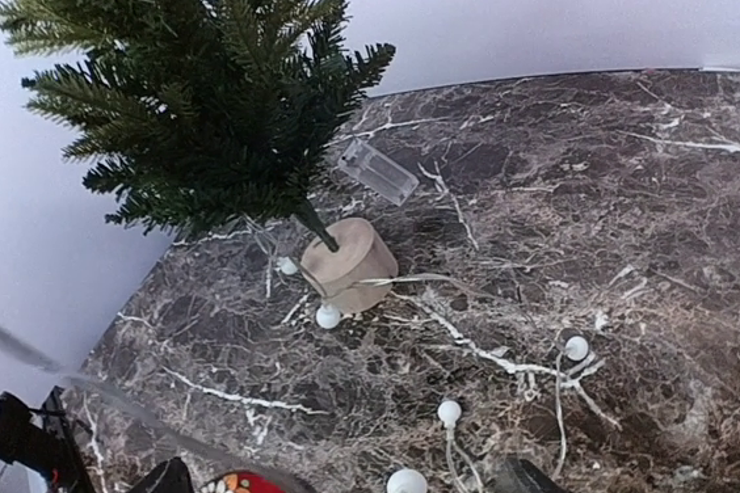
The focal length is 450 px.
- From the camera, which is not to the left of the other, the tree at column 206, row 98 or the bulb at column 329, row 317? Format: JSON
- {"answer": "the bulb"}
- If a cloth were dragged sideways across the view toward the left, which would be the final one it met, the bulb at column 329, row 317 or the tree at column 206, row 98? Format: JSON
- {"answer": "the tree"}
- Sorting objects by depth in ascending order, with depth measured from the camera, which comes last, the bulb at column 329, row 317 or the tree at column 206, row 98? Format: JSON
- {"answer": "the bulb"}
